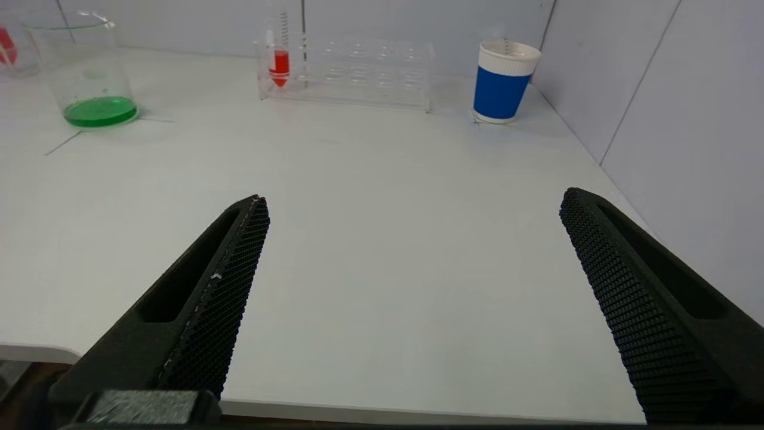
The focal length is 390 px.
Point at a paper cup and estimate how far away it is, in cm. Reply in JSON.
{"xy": [508, 60], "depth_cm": 46.6}
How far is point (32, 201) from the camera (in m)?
0.33
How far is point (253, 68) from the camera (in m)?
0.63
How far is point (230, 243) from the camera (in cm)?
9.9
